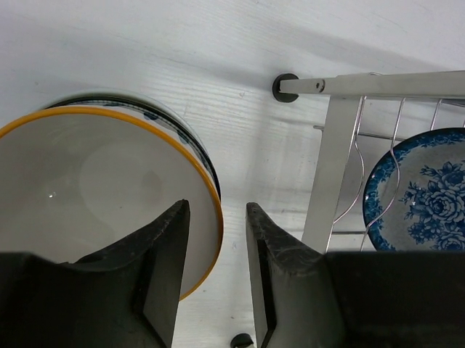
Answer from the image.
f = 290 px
Q1. The dish rack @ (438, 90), relative to the gripper: left side or right side? Use a full sentence.
A1. For alignment with the dish rack, the direction of travel is right.

Q2. what's the forward distance to the dish rack from the fingertips along the tool axis
Use a full sentence.
A2. Depth-wise, along the approach, the dish rack lies in front of the fingers by 0.013 m.

Q3. Quick one: depth of the blue-patterned bowl @ (423, 219)? Use a full sentence.
A3. The depth at the blue-patterned bowl @ (423, 219) is 0.246 m.

Q4. Should you shift left or right to be lined up with the blue-patterned bowl @ (423, 219)? Use a full sentence.
A4. The blue-patterned bowl @ (423, 219) lies to the gripper's right.

